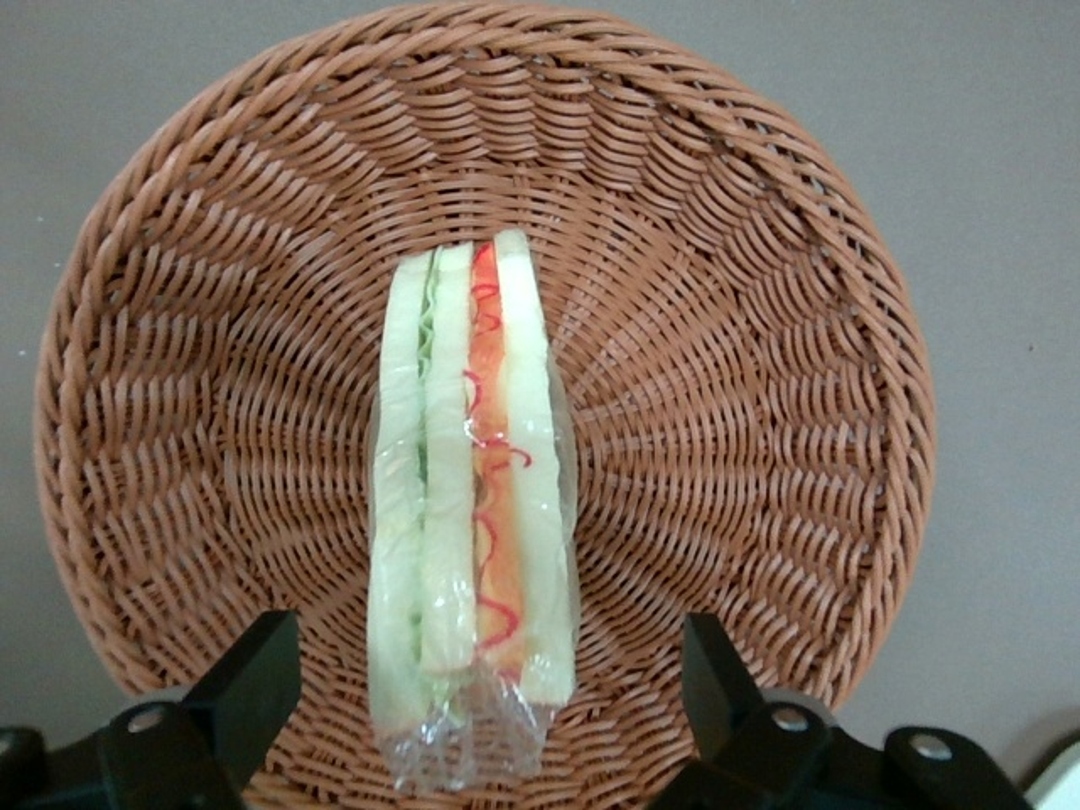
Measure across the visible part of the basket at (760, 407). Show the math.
Actual span ≈ 28.5 cm
Edges: (37, 405), (934, 405)
Apparent span = 934 − 37 = 897 px
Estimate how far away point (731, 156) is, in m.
0.198
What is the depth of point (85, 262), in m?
0.200
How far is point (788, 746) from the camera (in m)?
0.098
